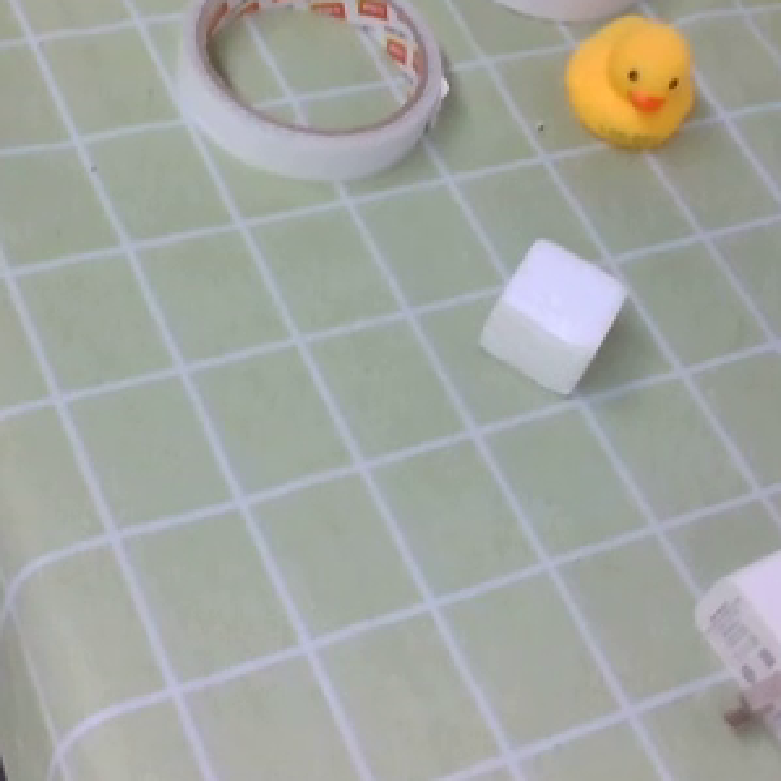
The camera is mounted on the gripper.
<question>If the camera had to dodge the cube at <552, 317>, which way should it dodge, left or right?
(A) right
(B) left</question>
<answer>(B) left</answer>
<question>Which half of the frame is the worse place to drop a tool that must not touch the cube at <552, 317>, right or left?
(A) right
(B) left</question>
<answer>(A) right</answer>
